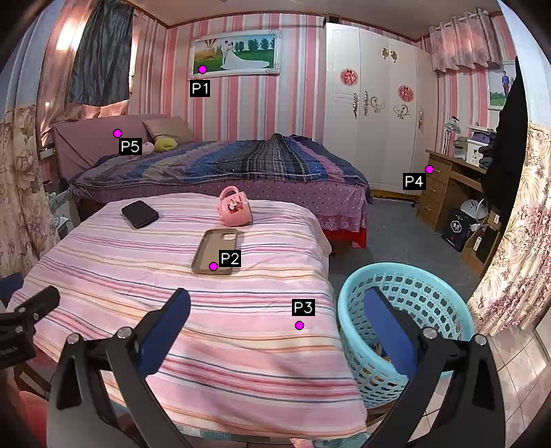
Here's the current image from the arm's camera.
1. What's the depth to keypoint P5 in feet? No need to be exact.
5ft.
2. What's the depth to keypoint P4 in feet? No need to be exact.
6ft.
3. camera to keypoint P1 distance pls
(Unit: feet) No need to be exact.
8ft.
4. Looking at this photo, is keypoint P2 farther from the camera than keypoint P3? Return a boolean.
True
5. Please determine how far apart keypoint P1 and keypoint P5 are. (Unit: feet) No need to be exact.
5ft.
